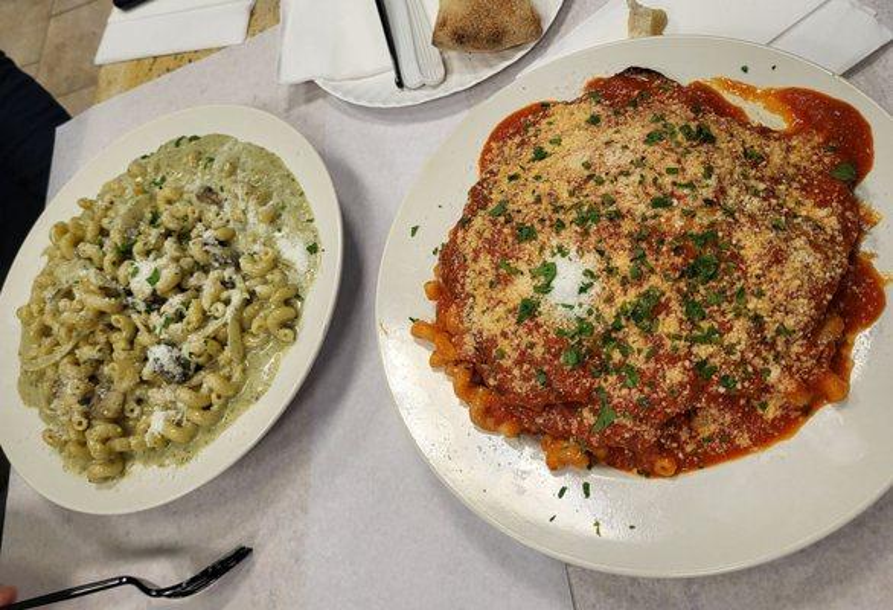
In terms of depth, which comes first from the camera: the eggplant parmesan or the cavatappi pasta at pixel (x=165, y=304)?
The eggplant parmesan
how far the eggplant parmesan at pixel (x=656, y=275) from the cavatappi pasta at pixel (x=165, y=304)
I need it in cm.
30.8 cm
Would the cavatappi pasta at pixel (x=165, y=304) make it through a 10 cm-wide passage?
No
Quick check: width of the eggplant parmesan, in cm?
22.0 cm
